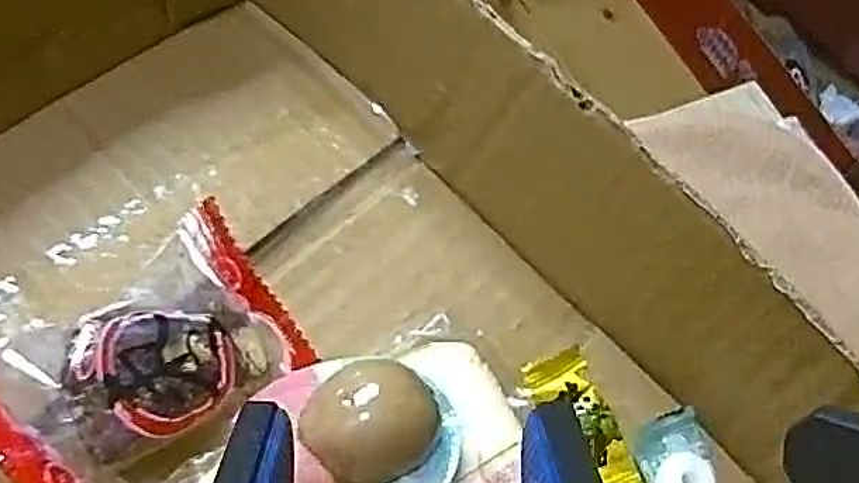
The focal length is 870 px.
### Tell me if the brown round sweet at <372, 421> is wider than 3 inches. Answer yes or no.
no

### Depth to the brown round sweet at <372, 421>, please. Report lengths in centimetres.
17.1 centimetres

